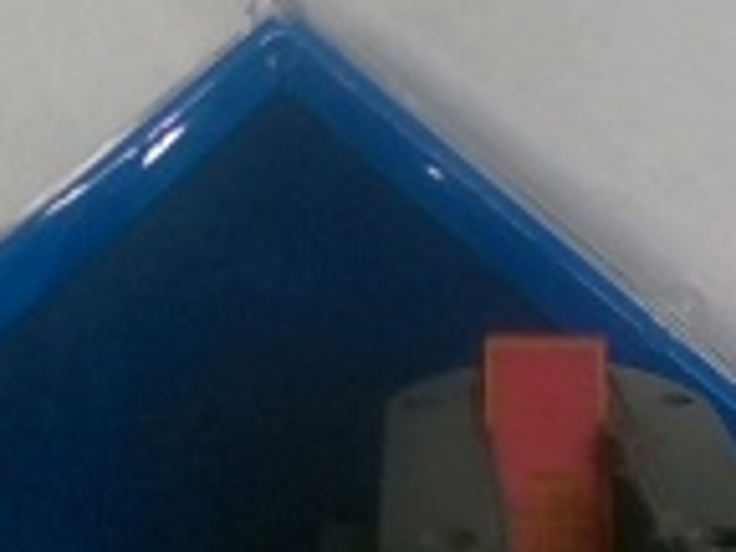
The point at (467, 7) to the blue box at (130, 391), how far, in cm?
8.2 cm
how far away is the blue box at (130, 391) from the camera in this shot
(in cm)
13.1 cm
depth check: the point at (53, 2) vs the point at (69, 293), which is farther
The point at (53, 2)
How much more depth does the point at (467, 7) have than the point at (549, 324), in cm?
3.7 cm
